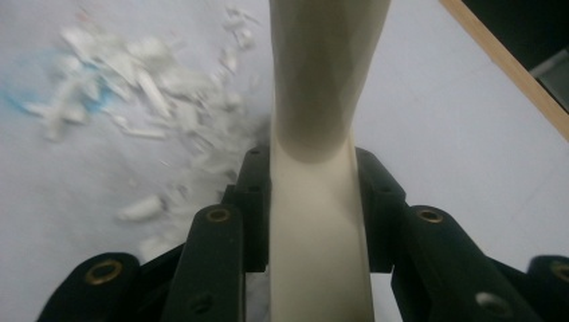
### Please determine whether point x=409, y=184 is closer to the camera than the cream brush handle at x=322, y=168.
nope

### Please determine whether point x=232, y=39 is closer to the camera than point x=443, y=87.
yep

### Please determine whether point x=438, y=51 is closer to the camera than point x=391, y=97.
nope

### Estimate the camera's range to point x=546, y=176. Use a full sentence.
Measured from the camera, point x=546, y=176 is 0.264 meters away.

